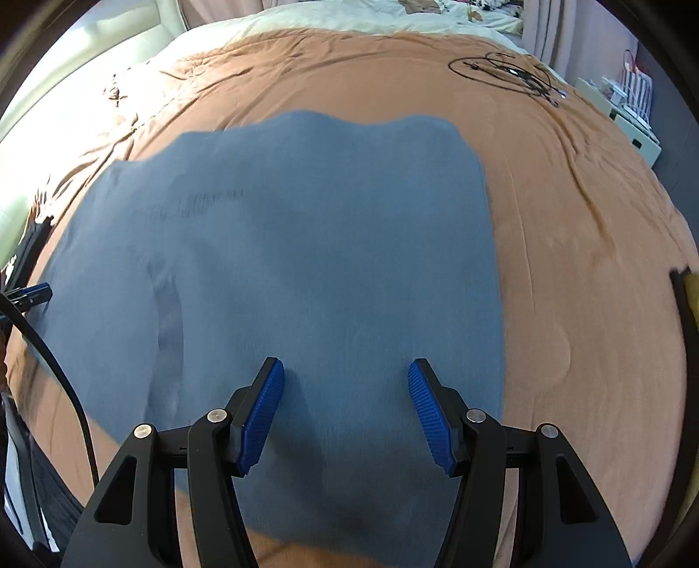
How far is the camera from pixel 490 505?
46mm

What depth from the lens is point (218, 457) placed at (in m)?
0.062

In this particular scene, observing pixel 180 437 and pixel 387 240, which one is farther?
pixel 387 240

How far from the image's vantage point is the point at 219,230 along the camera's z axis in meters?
0.188

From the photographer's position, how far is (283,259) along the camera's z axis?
17.2cm

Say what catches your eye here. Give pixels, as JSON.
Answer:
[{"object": "blanket", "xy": [568, 218]}]

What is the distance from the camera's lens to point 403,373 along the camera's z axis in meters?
0.139

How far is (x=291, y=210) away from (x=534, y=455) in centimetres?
19.3

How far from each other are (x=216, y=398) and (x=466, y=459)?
13.2cm

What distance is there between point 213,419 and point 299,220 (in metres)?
0.140

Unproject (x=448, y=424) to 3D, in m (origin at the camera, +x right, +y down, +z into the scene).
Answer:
(0.033, 0.041, 0.079)

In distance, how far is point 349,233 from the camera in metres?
0.176

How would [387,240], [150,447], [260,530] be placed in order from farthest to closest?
[387,240] > [260,530] > [150,447]

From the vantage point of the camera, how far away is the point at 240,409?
0.288 ft

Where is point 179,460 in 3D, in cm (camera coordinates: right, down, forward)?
(-5.3, 5.2, 6.6)

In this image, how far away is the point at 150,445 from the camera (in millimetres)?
62

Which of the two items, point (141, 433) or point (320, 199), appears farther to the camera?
point (320, 199)

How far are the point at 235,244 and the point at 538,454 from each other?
0.200m
